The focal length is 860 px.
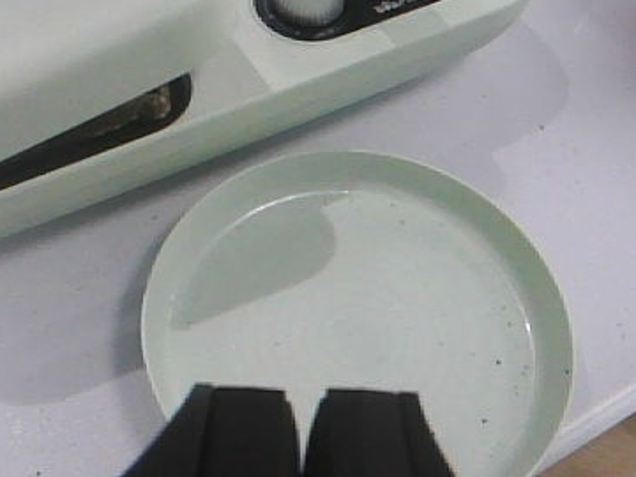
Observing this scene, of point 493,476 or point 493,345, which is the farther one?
point 493,345

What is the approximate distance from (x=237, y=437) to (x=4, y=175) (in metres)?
0.27

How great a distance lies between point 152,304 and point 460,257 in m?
0.15

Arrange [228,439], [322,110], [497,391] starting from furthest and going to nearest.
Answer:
1. [322,110]
2. [497,391]
3. [228,439]

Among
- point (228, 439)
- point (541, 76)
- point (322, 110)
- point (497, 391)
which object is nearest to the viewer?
point (228, 439)

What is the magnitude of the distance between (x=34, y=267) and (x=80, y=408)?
0.07 m

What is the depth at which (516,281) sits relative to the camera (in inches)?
15.94

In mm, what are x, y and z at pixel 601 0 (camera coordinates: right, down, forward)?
(173, -145, 538)

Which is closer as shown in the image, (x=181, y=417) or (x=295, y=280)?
(x=181, y=417)

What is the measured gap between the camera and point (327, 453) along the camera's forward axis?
9.8 centimetres

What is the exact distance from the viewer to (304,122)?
1.391 feet

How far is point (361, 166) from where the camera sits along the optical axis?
42.3 cm

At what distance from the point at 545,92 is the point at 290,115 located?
0.17 m

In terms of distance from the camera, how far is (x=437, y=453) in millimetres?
100

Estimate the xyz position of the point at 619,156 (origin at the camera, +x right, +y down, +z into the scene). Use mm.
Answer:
(161, -44, 469)

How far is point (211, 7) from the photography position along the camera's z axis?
33.5cm

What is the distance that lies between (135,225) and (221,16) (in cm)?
11.6

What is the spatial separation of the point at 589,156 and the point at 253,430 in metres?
0.40

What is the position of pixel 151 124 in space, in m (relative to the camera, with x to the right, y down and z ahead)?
(-0.070, -0.048, 0.364)

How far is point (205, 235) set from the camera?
397 mm

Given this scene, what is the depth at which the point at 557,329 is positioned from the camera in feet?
1.26

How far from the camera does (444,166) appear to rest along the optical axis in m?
0.45

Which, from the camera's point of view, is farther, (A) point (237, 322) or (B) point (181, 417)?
(A) point (237, 322)
